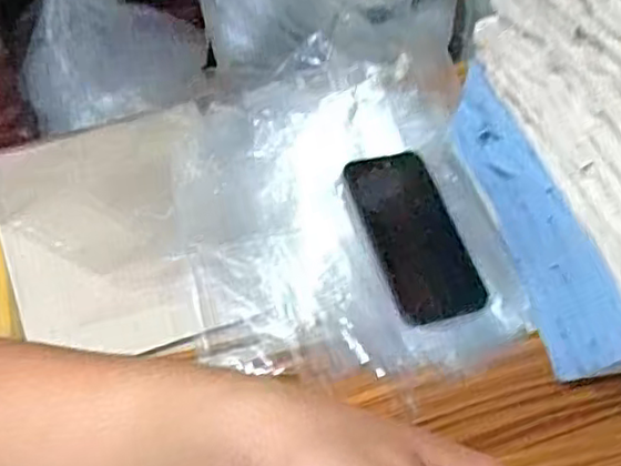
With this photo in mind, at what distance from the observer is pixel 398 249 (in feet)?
2.18

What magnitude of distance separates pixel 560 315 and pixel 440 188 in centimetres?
16.5

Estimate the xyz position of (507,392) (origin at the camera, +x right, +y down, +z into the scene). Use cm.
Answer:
(15.5, 12.5, 58.9)

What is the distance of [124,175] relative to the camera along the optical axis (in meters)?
0.68

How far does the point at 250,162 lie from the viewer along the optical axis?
0.69 m

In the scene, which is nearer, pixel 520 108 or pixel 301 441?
pixel 301 441

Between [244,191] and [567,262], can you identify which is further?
[244,191]

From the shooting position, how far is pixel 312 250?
2.114ft

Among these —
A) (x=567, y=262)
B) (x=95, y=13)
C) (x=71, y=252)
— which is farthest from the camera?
(x=95, y=13)

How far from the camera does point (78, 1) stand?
1689mm

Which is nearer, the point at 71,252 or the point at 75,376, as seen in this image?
the point at 75,376

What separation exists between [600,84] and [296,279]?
0.924 feet

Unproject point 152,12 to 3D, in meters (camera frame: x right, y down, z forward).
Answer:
(-0.374, -0.521, 1.787)

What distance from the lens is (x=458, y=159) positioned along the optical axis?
2.221ft

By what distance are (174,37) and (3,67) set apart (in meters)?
0.39

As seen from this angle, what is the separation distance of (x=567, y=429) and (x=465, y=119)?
27.3cm

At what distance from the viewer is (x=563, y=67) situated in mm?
520

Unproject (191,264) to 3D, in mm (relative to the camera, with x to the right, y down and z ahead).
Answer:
(-98, 26, 623)

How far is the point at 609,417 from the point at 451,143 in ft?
0.88

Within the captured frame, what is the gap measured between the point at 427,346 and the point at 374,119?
241 millimetres

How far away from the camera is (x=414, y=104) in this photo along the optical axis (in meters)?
0.75

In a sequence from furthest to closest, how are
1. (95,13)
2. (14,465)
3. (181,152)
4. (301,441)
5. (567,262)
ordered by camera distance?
(95,13) > (181,152) > (567,262) > (14,465) > (301,441)

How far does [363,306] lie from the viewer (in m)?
0.63
